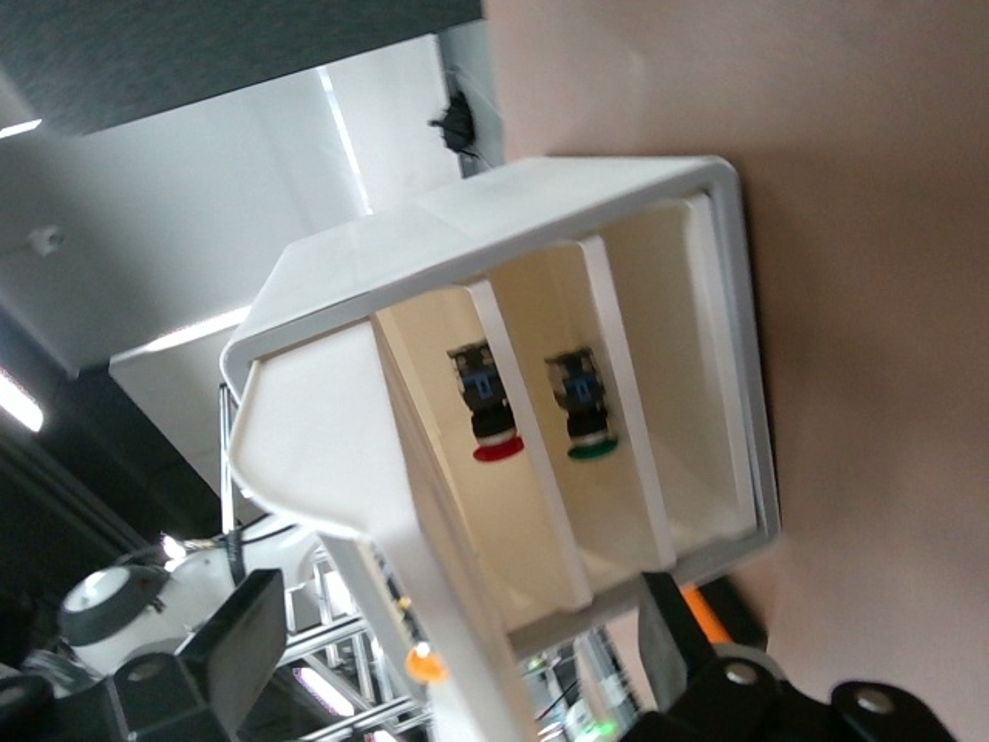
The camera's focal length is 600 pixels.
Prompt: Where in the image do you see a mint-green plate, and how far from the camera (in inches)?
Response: not in the image

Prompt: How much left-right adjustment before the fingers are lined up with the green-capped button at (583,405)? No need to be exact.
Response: right 3 inches

